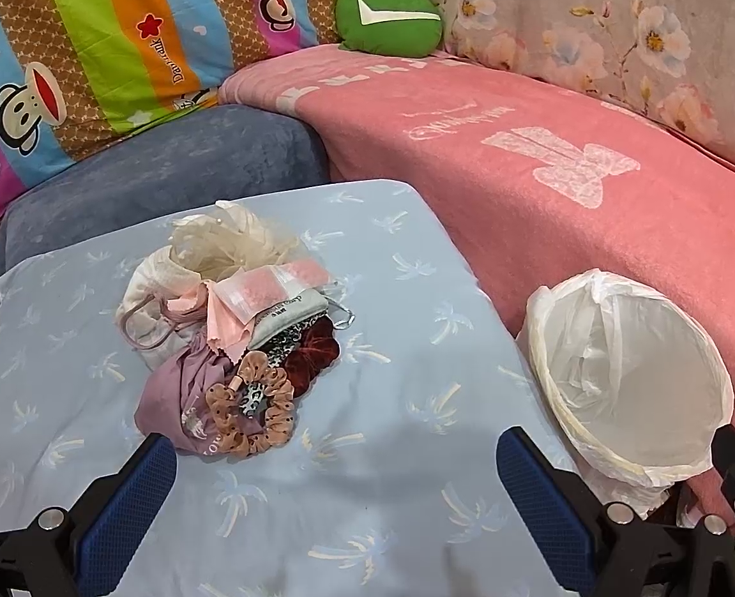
What's the range from the camera to the crumpled cream plastic bag located at (225, 242)?
It's roughly 33 centimeters from the lens.

Is the distance from the camera to the peach polka-dot scrunchie located at (259, 414) greater than the distance to the desk located at (264, 541)?
yes

How far does the surface at (600, 386) lie from the point of view of this shot?
About 46 centimeters from the camera.

Looking at this photo, is the dark red velvet scrunchie located at (315, 350) or the mauve cloth located at (175, 405) farther from where the picture was taken?
The dark red velvet scrunchie lies farther out.

Where along the depth axis is the pink-and-white packet located at (264, 284), counting from the camera?
Approximately 30 centimeters.

What's the distance from my viewpoint to the surface at (40, 205)?
It's roughly 61 centimeters from the lens.

What's the camera's distance to the surface at (614, 126)?
67 centimeters, roughly.

